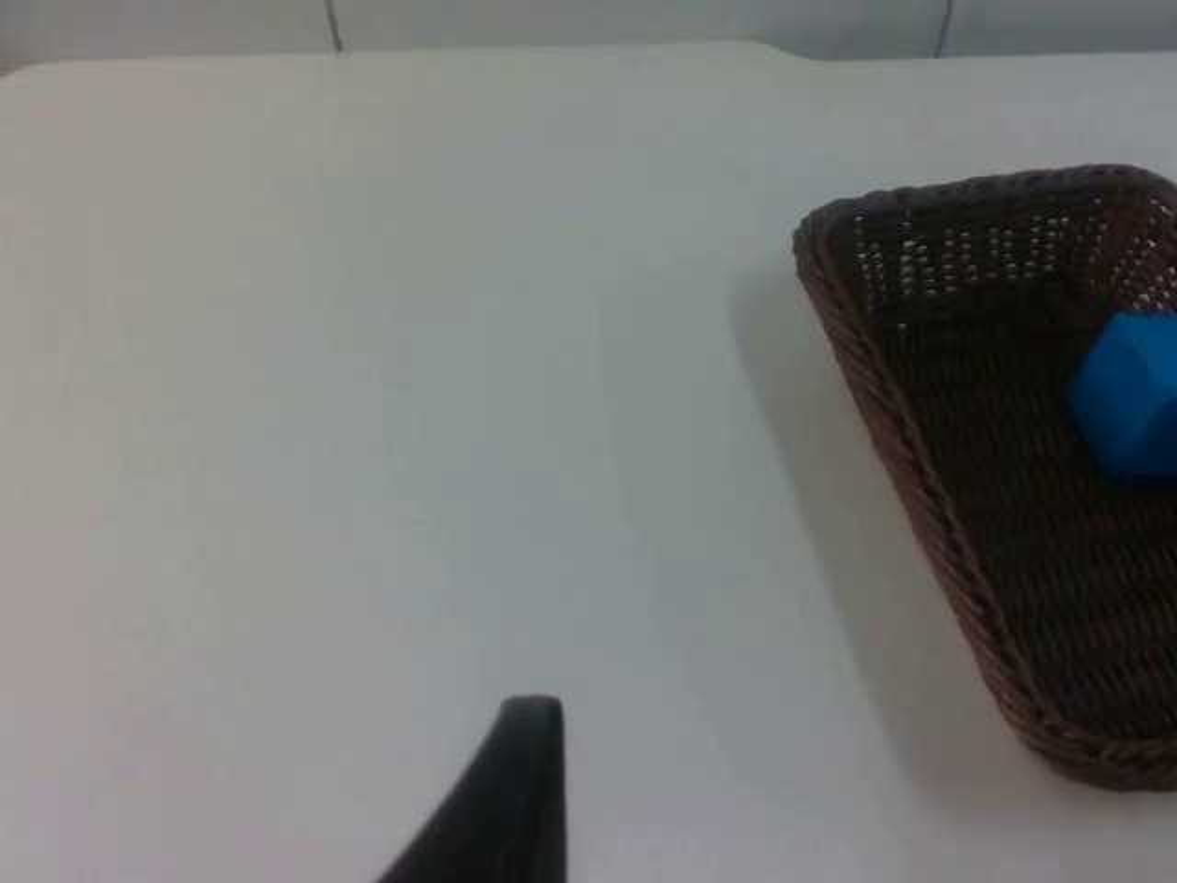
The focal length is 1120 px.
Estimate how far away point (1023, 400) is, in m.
0.53
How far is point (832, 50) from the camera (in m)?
0.76
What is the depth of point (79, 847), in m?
0.40
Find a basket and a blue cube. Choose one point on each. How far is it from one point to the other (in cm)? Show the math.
Basket: pixel (883, 407), depth ~ 44.8 cm
Blue cube: pixel (1131, 394), depth ~ 47.1 cm
Difference in the image plane ~ 10.8 cm
Depth difference = 47.1 - 44.8 = 2.3 cm
Total distance = sqrt(difference in the image plane**2 + depth difference**2) = sqrt(10.8**2 + 2.3**2) = 11.0 cm
